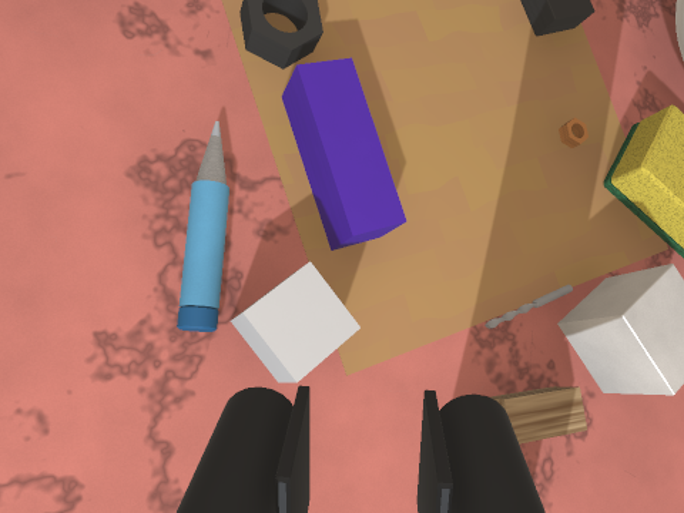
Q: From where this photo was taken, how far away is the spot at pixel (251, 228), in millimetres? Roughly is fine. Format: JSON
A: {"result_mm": 290}
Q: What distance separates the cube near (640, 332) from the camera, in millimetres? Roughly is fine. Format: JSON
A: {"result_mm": 292}
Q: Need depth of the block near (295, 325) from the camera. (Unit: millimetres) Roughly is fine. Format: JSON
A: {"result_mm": 247}
